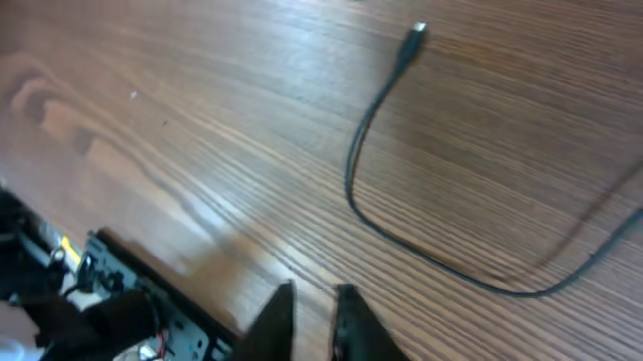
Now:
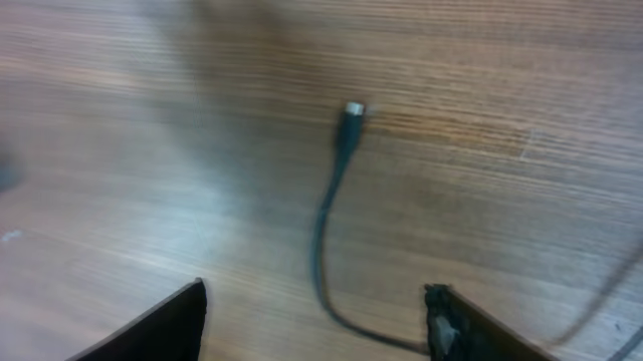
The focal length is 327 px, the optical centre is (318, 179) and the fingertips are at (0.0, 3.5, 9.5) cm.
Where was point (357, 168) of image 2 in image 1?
[409, 75]
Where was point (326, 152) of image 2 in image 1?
[390, 61]
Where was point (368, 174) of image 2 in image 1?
[415, 82]
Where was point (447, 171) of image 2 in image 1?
[472, 88]
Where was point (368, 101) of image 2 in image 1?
[431, 26]
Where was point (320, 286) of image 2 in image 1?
[349, 173]
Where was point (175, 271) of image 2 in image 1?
[240, 143]
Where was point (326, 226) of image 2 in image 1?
[372, 119]
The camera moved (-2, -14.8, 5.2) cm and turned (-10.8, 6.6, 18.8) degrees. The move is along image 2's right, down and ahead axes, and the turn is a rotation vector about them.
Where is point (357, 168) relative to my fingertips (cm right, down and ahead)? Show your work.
Match in image 1: (409, 75)
Lens distortion: small
Without the rotation = (409, 75) rotated by (10.8, -6.6, -18.8) degrees = (325, -14)
Shift in y = -14 - 168 = -182 px
Pixels from centre = -14 - 179 = -193 px
Depth = (focal length * move down - pixels from centre * move ahead) / shift = (327 * (-14.8) - (-193) * 5.2) / (-182) = (-4839.6 - (-1003.6)) / (-182) = -3836 / (-182) = 21.1 cm
Right of the camera = (x - centre x) * depth / focal length = (357 - 318) * 21.1 / 327 = 2.5 cm
Down from the camera = (y - centre y) * depth / focal length = (168 - 179) * 21.1 / 327 = -0.7 cm
From the fingertips = (right, down, depth) - fingertips = (2.5, -0.7, 21.1) - (0.0, 3.5, 9.5) = (2.5, -4.2, 11.6) cm
Between the fingers? no
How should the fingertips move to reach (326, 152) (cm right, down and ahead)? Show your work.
Match in image 1: (390, 61)
Lens distortion: small
Without the rotation = (390, 61) rotated by (10.8, -6.6, -18.8) degrees = (301, -24)
Shift in y = -24 - 152 = -176 px
Pixels from centre = -24 - 179 = -203 px
Depth = (focal length * move down - pixels from centre * move ahead) / shift = (327 * (-14.8) - (-203) * 5.2) / (-176) = (-4839.6 - (-1055.6)) / (-176) = -3784 / (-176) = 21.5 cm
Right of the camera = (x - centre x) * depth / focal length = (326 - 318) * 21.5 / 327 = 0.5 cm
Down from the camera = (y - centre y) * depth / focal length = (152 - 179) * 21.5 / 327 = -1.8 cm
From the fingertips = (right, down, depth) - fingertips = (0.5, -1.8, 21.5) - (0.0, 3.5, 9.5) = (0.5, -5.3, 12.0) cm
Between the fingers? no
